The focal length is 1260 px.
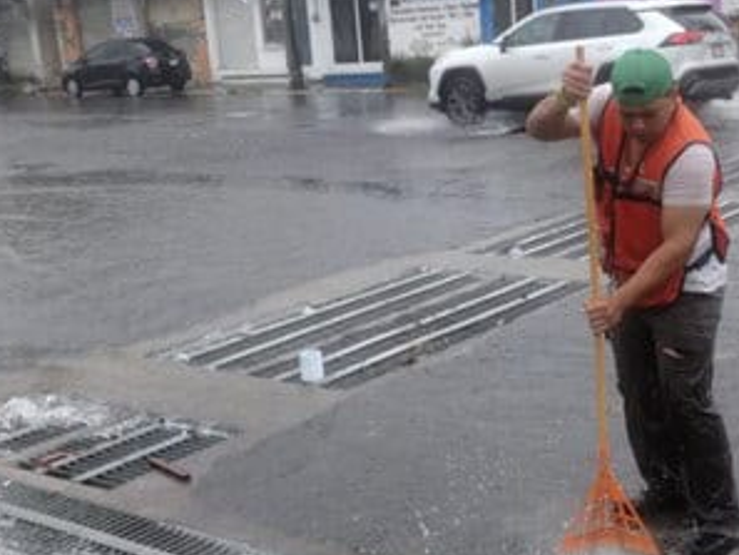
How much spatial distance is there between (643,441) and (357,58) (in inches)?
1146

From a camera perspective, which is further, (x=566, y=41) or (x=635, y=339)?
(x=566, y=41)

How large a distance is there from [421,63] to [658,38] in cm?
1453

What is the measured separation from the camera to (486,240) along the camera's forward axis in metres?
9.59

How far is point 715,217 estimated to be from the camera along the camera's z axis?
408 cm

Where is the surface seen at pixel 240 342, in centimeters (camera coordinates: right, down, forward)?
(-73, 37, 729)

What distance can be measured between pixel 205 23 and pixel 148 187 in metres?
23.3

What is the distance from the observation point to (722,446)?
4104 mm

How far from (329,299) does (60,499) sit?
3244mm

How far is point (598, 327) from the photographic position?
3.81m

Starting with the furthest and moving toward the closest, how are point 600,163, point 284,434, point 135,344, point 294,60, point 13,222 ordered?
1. point 294,60
2. point 13,222
3. point 135,344
4. point 284,434
5. point 600,163

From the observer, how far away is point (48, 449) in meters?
5.72

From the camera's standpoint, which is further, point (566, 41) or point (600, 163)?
point (566, 41)

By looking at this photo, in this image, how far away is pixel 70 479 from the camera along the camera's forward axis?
17.5 feet

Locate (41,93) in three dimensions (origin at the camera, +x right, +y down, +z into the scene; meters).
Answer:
(-9.48, -5.31, 38.23)

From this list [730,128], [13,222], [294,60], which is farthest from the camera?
[294,60]

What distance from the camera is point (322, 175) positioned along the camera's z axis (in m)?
14.2

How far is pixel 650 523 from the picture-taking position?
14.3 ft

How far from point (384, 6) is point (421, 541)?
26.9 meters

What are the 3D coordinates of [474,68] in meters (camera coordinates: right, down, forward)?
(1.57, -3.11, 18.99)

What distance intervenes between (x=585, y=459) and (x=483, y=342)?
1.86 metres

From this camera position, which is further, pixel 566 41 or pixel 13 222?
pixel 566 41

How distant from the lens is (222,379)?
6608 millimetres
